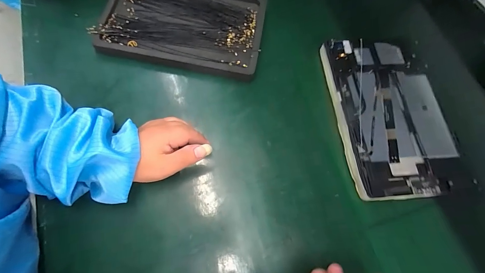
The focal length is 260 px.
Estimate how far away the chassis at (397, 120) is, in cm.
37.7
